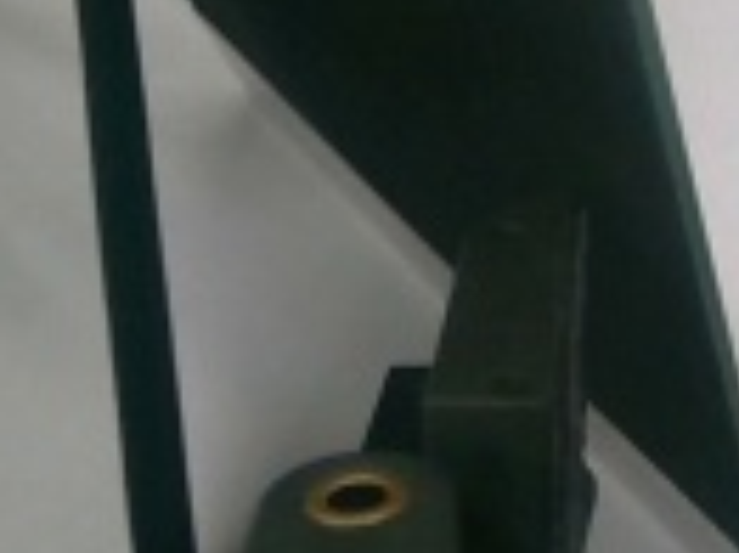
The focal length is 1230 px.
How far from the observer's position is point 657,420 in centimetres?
16.2

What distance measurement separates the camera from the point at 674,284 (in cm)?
13.5

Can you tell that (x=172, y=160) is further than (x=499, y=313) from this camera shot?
Yes

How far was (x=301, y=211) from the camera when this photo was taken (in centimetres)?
24.1

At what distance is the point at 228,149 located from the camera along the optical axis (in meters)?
0.26

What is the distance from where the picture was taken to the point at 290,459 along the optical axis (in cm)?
20.4

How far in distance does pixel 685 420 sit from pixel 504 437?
87 mm

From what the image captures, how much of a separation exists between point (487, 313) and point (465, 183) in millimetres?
88

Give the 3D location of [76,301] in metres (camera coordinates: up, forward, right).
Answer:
(-0.004, 0.235, -0.051)

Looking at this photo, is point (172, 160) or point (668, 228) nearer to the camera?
point (668, 228)

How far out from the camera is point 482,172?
0.535ft

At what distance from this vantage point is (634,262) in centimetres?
14.0

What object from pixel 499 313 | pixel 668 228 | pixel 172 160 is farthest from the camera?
pixel 172 160

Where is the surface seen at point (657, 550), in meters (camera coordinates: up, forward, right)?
(-0.041, 0.182, 0.044)

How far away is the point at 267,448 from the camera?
0.679 feet

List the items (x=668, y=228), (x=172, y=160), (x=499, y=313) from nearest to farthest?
(x=499, y=313), (x=668, y=228), (x=172, y=160)

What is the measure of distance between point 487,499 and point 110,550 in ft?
0.45

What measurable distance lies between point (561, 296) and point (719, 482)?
0.266 ft

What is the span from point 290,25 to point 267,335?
5.7 cm

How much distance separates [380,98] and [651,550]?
0.08 metres

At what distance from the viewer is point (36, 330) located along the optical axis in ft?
0.76

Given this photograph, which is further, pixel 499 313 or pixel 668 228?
pixel 668 228

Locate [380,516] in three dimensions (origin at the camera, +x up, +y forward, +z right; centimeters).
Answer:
(-1.3, 6.9, 0.1)
